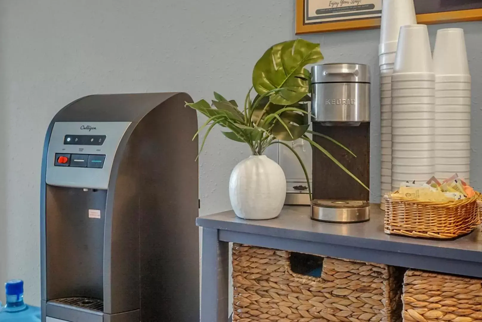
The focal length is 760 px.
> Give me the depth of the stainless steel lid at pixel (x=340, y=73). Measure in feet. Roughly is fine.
I'd say 5 feet.
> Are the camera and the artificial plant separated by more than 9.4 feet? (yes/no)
no
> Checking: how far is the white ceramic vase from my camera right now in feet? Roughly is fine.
Roughly 5 feet from the viewpoint.
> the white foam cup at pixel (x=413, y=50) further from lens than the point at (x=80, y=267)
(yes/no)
no
